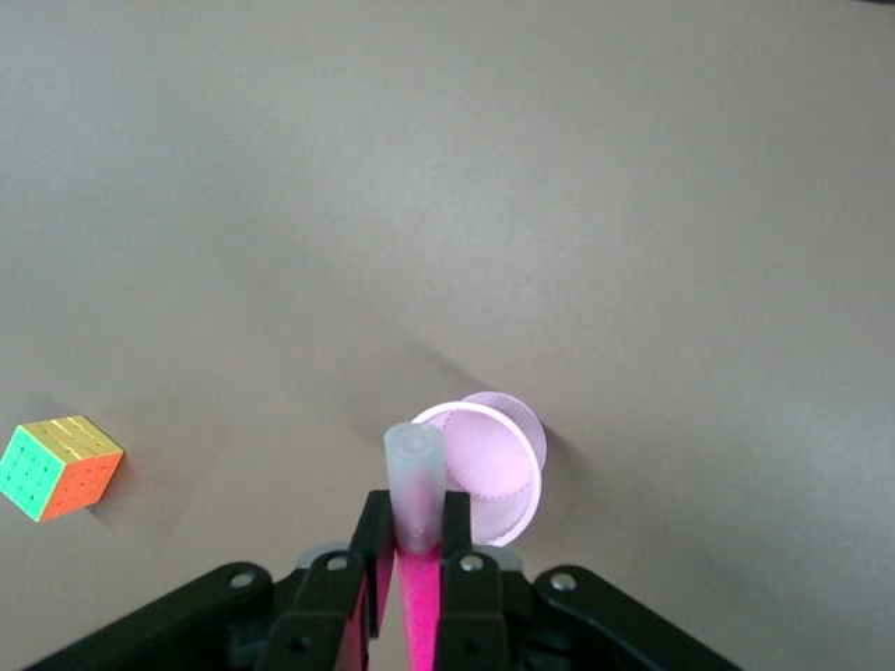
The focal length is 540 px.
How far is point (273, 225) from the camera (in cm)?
45.3
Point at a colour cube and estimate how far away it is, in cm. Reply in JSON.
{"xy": [60, 462], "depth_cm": 44.0}
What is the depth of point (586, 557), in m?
0.393
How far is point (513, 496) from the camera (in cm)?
38.8
